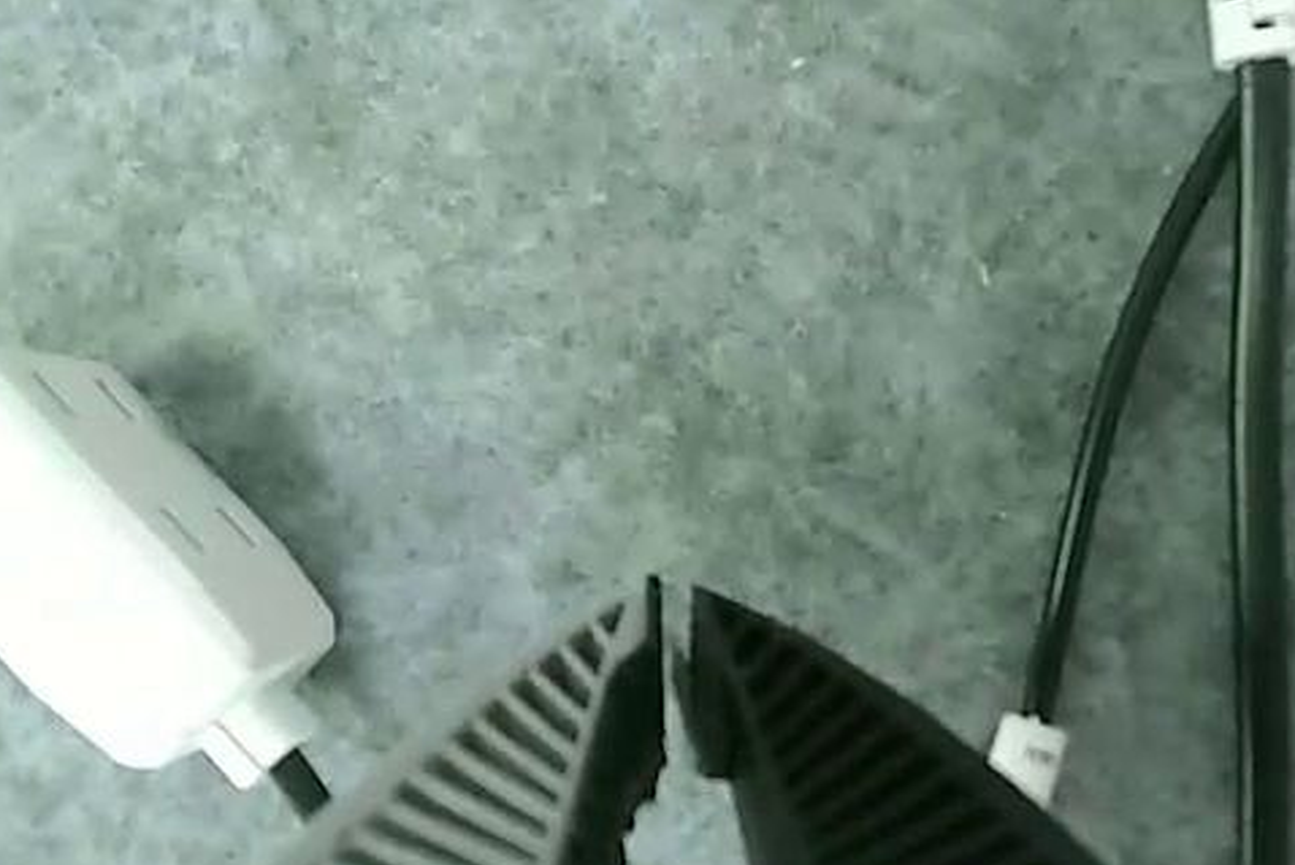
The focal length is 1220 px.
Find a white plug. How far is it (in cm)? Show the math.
Position in the image: (109, 568)
Edges: (4, 659), (205, 465)
Size in the image = sqrt((205 - 4)^2 + (659 - 465)^2) = 279 px
True size ≈ 3.1 cm
Depth = focal length * true size / size in the image = 1220 * 3.1 / 279 = 13.6 cm
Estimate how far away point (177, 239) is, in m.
0.159
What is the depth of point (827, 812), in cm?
9.0
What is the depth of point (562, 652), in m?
0.109
